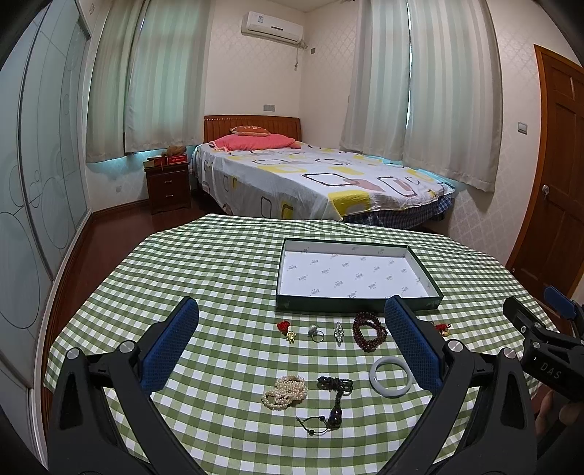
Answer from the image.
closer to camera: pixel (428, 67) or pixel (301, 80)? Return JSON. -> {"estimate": "pixel (428, 67)"}
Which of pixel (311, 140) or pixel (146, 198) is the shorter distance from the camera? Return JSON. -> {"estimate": "pixel (146, 198)"}
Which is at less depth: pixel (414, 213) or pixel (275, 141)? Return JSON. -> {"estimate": "pixel (414, 213)"}
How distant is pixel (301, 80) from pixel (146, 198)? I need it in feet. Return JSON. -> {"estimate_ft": 8.5}
